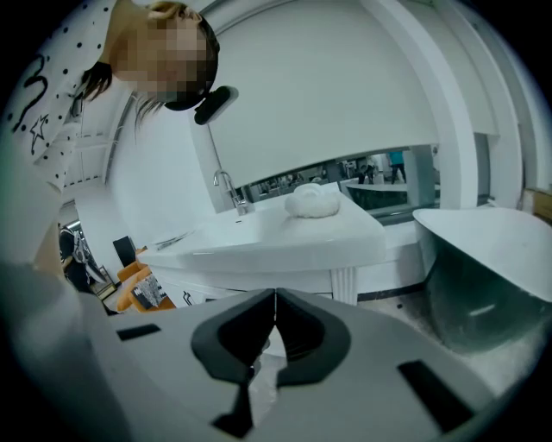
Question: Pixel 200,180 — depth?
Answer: 796 mm

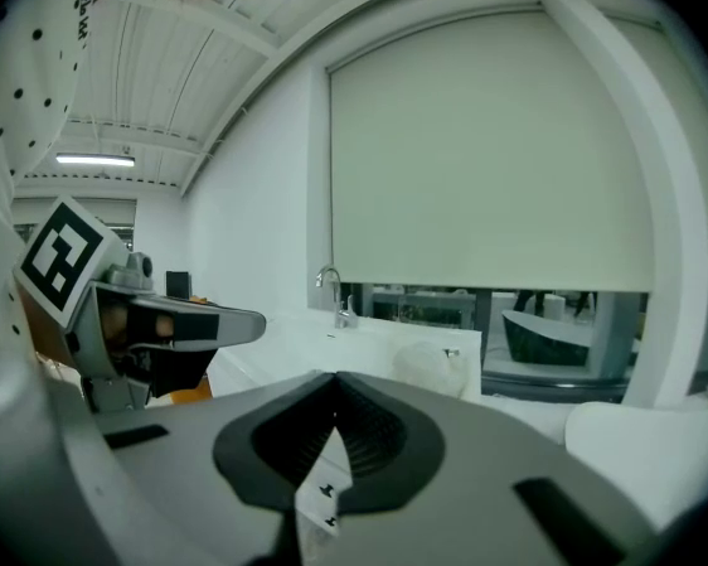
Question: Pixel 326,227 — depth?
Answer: 1049 mm

